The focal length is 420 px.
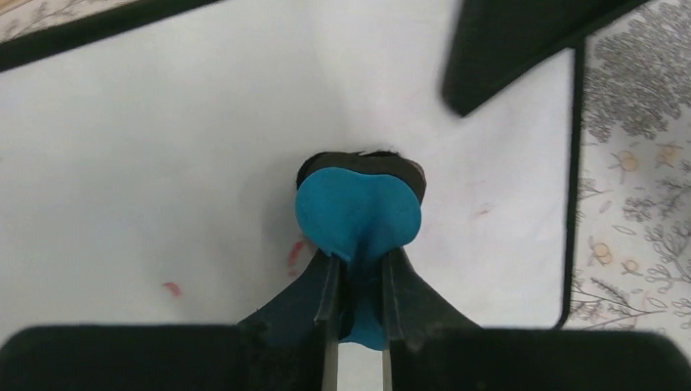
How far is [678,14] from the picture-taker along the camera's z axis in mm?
303

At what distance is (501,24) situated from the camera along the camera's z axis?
0.110 meters

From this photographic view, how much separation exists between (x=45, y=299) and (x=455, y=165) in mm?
146

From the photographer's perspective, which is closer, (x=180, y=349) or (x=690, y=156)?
(x=180, y=349)

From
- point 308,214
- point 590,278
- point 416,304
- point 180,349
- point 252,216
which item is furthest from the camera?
point 590,278

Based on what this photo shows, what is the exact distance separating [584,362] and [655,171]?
30.6 centimetres

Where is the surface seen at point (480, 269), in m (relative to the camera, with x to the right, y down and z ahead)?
(0.058, 0.032, 0.176)

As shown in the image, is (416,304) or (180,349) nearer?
(180,349)

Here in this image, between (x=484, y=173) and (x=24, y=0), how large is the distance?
1.324 ft

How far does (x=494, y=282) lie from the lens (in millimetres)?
183

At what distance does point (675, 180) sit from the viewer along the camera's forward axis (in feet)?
0.875

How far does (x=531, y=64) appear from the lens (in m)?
0.117

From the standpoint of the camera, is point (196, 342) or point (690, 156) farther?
point (690, 156)

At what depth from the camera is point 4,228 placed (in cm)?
13.0

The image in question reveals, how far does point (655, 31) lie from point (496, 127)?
268 millimetres

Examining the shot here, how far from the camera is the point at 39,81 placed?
108 mm

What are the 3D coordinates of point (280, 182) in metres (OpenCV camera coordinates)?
(-0.020, -0.004, 0.135)

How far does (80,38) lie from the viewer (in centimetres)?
10.3

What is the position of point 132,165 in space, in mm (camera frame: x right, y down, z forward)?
(-61, -9, 125)

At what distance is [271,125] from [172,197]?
0.039 metres

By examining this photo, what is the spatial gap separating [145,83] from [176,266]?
0.065 meters

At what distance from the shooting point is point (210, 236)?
0.143m

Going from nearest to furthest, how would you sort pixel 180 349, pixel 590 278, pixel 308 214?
1. pixel 180 349
2. pixel 308 214
3. pixel 590 278
